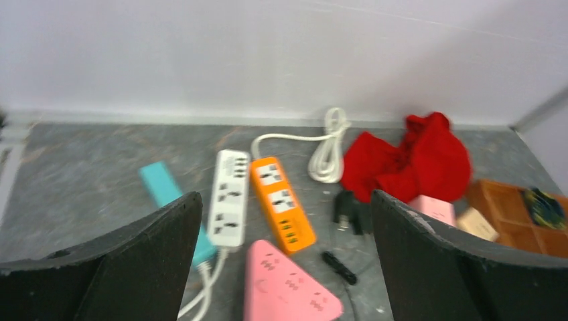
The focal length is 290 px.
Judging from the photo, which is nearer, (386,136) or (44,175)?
(44,175)

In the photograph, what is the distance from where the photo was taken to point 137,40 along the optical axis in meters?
0.400

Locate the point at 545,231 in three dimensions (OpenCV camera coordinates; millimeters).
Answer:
(497, 134, 554)

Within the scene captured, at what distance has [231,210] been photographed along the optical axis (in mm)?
425

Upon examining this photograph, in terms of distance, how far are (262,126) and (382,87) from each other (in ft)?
0.834

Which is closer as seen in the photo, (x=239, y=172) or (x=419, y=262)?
(x=419, y=262)

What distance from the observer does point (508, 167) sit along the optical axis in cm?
70.3

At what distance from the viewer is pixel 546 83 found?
2.225 ft

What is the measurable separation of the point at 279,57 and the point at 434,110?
1.390 feet

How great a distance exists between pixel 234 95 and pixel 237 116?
0.047 meters

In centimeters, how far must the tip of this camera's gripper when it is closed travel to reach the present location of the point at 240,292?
30.3

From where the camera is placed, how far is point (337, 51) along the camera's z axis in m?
0.485

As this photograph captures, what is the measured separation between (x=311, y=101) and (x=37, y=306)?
1.813 feet

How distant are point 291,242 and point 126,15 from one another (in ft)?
1.234

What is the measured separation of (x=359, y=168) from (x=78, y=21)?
0.485m

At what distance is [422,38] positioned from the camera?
1.627ft

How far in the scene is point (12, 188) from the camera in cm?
38.9

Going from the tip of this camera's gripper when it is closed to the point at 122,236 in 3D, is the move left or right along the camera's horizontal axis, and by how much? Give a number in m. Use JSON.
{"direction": "left", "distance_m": 0.049}

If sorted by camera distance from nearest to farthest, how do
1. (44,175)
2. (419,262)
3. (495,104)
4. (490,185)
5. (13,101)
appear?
(419,262) → (44,175) → (13,101) → (490,185) → (495,104)

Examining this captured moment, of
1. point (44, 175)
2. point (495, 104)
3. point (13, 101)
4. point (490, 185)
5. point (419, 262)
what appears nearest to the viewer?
point (419, 262)

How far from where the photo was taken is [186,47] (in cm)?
42.4

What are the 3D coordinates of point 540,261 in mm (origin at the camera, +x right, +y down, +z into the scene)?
(54, 22, 62)

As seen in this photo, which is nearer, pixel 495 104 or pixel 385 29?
pixel 385 29

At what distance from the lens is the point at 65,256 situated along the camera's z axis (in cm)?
7.2

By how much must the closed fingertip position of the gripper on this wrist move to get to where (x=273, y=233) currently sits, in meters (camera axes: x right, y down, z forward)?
(-0.021, 0.094, 0.301)

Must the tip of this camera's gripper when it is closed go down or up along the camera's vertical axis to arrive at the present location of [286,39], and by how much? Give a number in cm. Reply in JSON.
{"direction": "up", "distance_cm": 20.7}

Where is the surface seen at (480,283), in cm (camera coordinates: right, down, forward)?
(4.3, 2.7, 6.4)
